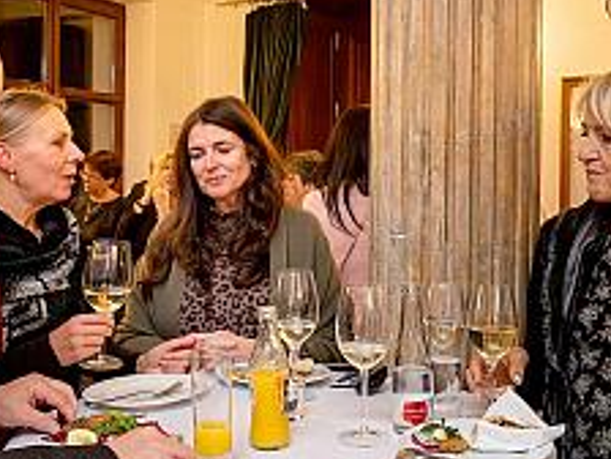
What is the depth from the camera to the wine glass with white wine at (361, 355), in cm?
144.5
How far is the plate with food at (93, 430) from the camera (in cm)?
134.3
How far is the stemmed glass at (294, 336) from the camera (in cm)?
157.6
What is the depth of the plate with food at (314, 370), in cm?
178.4
